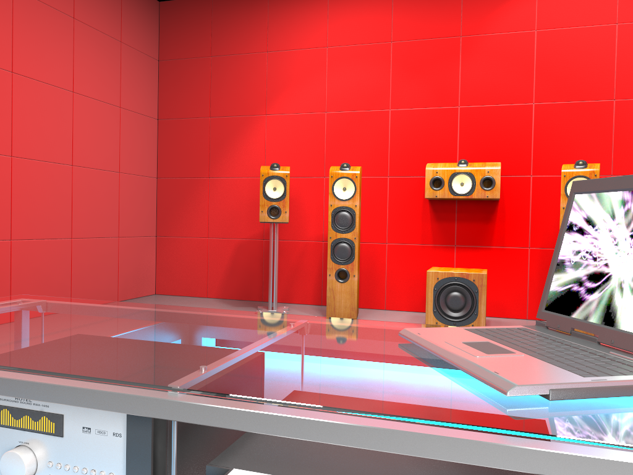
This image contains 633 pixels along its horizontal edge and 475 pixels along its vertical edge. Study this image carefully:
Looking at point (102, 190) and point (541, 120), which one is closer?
point (541, 120)

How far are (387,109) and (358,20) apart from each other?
72cm

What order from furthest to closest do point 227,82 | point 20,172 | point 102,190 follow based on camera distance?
point 227,82 > point 102,190 > point 20,172

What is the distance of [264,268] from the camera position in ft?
14.5

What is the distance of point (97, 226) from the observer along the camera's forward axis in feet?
13.1

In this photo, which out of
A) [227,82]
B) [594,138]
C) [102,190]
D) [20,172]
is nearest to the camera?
[20,172]

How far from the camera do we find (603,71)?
3653 millimetres

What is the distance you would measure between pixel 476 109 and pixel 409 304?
1.49m

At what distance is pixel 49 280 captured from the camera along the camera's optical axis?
3581mm

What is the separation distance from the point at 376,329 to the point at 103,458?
0.51 meters

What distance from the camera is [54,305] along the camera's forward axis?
1.24 m

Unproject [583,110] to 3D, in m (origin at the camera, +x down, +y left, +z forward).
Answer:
(-0.86, -1.80, 3.69)

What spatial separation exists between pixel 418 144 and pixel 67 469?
3.60 m

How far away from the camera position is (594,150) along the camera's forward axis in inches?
145

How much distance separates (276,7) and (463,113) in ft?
5.62

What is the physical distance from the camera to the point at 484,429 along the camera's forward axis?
54 centimetres

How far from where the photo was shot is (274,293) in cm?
385

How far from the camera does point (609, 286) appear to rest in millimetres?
855

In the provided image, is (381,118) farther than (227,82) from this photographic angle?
No

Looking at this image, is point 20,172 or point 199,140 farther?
point 199,140

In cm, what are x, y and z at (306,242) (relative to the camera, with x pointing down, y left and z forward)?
(4, 8, 430)

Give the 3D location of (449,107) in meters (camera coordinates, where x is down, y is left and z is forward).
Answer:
(-0.93, -0.96, 3.96)

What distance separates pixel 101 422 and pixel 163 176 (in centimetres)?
415
